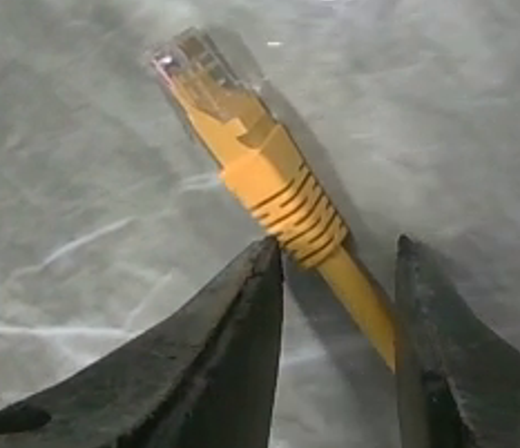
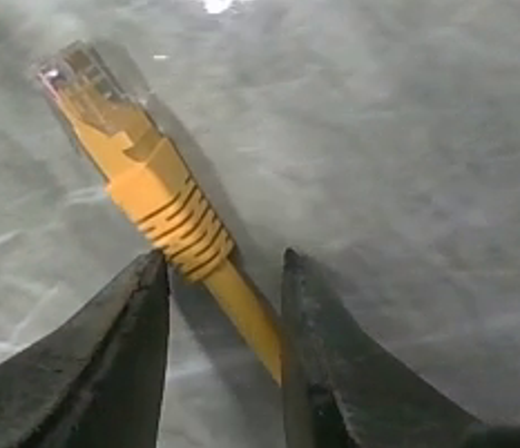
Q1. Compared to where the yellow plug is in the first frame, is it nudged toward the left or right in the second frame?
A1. left

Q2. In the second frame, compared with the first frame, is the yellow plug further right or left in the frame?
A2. left

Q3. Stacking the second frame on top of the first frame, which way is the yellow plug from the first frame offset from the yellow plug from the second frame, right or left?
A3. right

